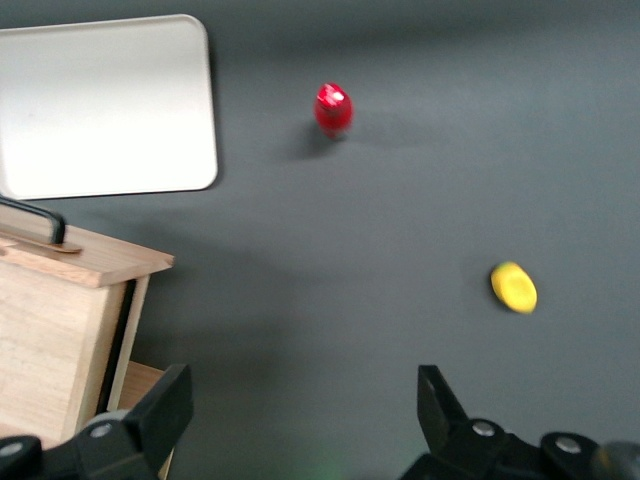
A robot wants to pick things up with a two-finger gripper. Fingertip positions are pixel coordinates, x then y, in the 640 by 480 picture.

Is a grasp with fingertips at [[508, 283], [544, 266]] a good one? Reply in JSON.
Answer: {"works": false, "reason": "finger_hits_object"}

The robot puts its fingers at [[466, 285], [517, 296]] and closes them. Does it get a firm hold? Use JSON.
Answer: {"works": false, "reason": "finger_hits_object"}

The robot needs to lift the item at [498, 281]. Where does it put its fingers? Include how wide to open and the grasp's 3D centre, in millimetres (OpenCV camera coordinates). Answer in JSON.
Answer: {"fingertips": [[490, 298], [529, 275]], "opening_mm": 72, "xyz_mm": [301, 75, 622]}

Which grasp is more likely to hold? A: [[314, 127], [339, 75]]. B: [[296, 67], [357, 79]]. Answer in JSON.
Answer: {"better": "A", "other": "misses"}

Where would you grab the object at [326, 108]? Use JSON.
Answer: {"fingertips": [[308, 110], [358, 106]]}

